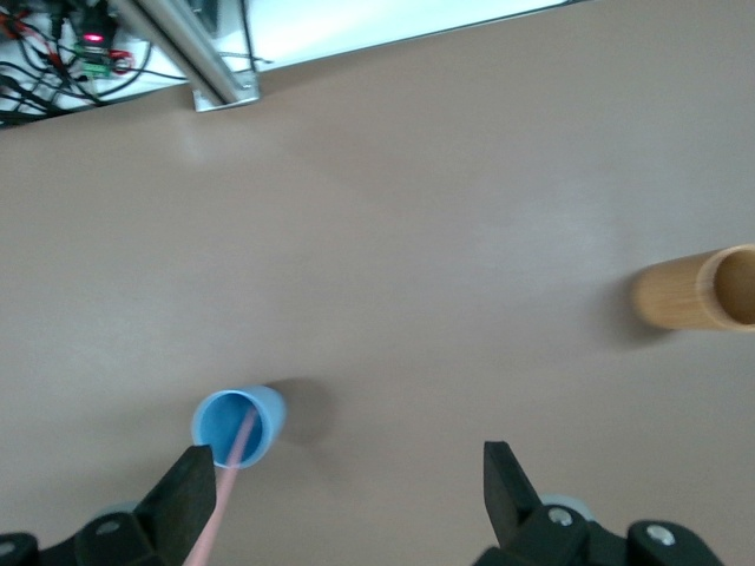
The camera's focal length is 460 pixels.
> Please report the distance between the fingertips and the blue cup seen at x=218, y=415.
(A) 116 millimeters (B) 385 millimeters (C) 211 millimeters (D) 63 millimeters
(B) 385 millimeters
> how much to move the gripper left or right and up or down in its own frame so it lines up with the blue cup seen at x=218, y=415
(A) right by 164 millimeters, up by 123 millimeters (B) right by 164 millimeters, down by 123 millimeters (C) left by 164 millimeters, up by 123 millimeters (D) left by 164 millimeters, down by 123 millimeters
(D) left by 164 millimeters, down by 123 millimeters
